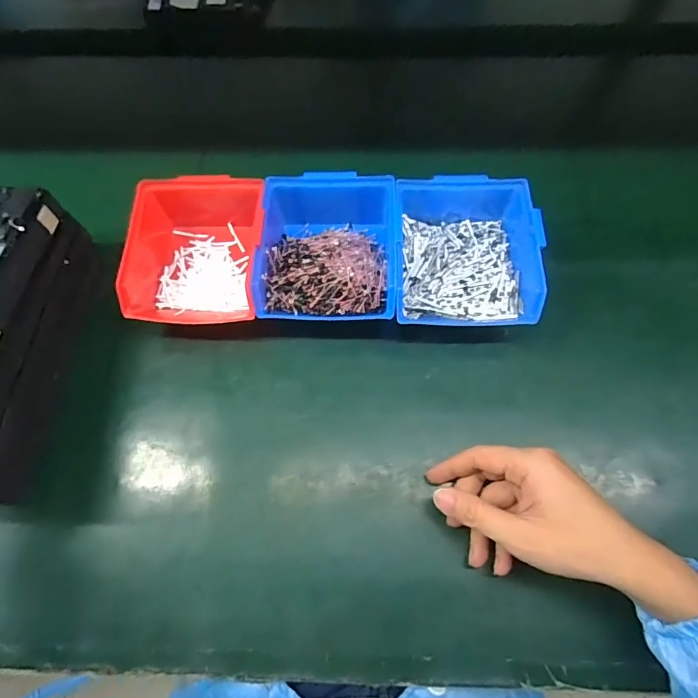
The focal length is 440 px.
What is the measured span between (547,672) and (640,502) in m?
0.15

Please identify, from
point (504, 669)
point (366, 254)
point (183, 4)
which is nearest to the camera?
point (504, 669)

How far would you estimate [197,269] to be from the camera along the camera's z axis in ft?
1.45

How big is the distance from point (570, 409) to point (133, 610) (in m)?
0.40

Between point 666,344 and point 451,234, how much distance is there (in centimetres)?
22.7

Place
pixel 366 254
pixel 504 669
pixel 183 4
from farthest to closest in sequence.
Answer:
pixel 183 4, pixel 366 254, pixel 504 669

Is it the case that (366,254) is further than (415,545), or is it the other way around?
(366,254)

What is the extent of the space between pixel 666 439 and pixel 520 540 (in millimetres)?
193

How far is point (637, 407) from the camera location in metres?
0.40

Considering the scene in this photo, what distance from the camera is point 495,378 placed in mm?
399

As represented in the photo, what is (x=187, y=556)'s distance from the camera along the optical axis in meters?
0.35

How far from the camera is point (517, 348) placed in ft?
1.35

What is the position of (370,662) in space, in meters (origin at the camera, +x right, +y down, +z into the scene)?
(0.016, 0.228, 0.321)

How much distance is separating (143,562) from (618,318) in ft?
1.55

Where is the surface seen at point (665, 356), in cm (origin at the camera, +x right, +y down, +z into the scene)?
(29.7, 0.7, 41.5)

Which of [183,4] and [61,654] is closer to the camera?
[61,654]

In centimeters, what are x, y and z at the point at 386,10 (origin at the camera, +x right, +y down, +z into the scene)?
(9.1, -81.8, 107.0)

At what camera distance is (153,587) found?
0.34 m

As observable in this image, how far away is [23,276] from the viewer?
1.144 ft

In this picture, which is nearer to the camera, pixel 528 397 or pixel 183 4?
pixel 528 397

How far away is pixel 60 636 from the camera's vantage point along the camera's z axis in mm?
336

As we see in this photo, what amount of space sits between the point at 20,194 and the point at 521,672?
531 millimetres

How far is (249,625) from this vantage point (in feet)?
1.07
